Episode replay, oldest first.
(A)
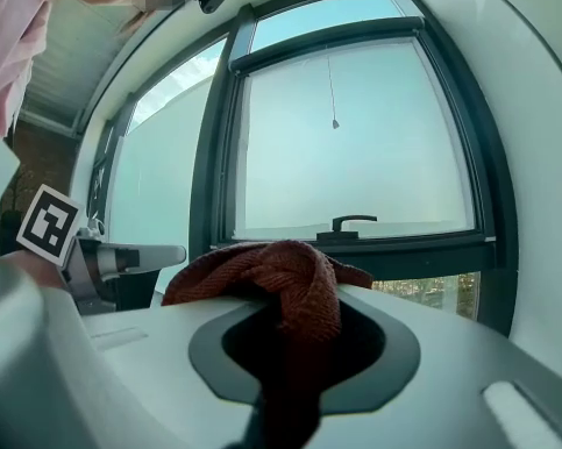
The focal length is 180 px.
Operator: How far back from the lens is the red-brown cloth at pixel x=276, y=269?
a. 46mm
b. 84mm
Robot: b
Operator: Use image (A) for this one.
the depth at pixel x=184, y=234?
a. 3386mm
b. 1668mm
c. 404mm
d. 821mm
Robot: d
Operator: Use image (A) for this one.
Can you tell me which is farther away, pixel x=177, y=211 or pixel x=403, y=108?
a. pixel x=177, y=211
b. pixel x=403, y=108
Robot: a
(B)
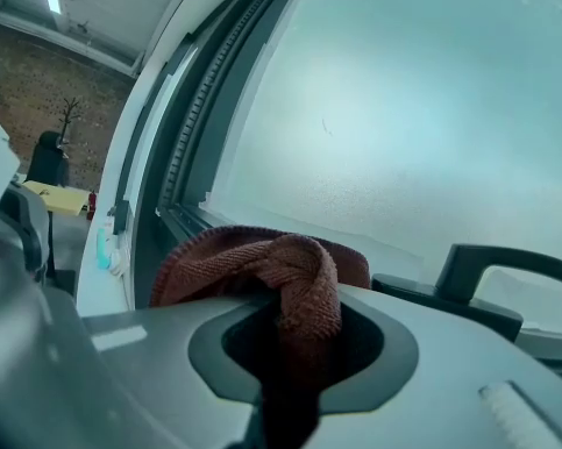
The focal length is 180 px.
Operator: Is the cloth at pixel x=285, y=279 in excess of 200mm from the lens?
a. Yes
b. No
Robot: b
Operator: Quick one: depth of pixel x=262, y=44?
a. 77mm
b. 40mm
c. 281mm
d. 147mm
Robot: c
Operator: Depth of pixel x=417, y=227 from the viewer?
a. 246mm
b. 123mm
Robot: b
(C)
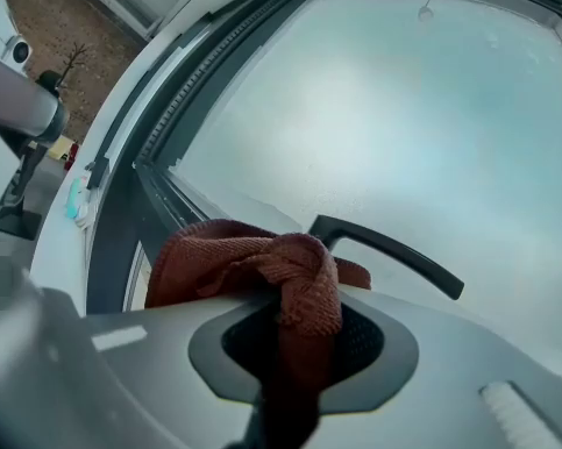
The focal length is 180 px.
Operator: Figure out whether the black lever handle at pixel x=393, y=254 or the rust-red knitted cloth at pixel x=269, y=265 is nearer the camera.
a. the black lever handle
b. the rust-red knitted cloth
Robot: b
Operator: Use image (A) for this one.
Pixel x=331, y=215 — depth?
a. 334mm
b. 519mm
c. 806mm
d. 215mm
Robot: b
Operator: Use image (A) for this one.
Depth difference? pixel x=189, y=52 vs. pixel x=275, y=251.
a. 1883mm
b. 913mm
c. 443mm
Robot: b
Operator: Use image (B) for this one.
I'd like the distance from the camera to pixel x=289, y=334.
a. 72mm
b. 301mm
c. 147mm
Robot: a
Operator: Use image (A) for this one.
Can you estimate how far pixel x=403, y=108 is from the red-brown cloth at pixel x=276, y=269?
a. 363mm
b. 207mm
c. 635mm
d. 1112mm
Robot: c
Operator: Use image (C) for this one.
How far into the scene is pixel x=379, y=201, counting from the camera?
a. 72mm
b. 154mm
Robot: b
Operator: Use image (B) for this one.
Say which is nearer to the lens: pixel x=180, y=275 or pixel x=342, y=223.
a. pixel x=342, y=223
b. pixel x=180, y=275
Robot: b
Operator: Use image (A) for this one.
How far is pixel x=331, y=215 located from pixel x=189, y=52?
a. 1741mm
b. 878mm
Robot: a
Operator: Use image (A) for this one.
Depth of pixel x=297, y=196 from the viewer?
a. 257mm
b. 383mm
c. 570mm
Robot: c
